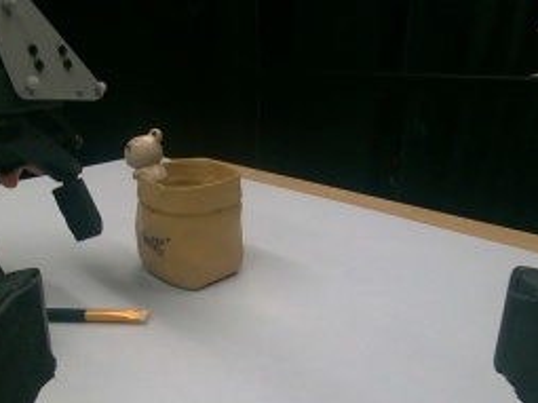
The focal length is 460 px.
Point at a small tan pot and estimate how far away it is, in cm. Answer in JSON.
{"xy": [188, 205], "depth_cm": 30.1}
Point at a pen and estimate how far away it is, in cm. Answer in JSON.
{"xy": [64, 315], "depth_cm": 29.2}
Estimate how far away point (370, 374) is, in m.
0.241
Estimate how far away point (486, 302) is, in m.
0.304
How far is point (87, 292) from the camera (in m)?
0.329
